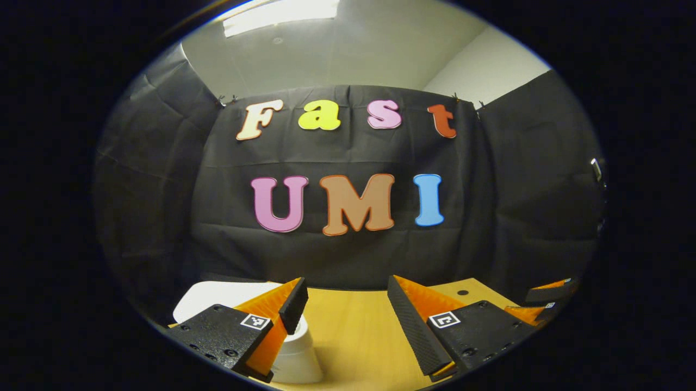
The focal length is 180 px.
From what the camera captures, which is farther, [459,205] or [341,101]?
[341,101]

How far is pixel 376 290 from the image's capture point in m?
0.73

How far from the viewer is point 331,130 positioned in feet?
2.66

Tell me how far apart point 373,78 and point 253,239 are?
2243 millimetres

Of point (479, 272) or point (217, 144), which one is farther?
point (217, 144)

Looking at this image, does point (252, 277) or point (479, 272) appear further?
point (252, 277)

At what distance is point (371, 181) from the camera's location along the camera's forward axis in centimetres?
76.0

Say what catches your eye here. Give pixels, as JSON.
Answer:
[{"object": "bin", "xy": [217, 296]}]

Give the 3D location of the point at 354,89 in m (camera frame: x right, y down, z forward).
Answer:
(0.036, -0.724, 0.834)

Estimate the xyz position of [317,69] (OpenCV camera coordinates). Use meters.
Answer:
(-0.374, -1.724, 1.481)

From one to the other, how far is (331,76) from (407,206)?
6.664ft

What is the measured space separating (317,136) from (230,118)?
647 millimetres

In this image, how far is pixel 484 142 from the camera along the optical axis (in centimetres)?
67.4

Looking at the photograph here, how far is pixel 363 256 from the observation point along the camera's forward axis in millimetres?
746

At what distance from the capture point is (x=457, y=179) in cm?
70.7

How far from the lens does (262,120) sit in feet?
2.67

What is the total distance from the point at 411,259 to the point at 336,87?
117.0cm

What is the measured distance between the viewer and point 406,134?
0.77 m
